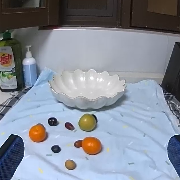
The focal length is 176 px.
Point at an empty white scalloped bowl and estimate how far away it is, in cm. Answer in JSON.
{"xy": [87, 88], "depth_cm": 73.1}
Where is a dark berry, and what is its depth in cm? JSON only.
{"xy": [55, 148], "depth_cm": 38.9}
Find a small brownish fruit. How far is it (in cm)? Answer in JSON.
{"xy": [69, 164], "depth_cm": 34.2}
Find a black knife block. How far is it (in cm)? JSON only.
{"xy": [179, 75], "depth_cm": 62.8}
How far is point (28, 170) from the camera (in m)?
0.321
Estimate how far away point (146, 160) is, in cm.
36.7
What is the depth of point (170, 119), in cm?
51.9
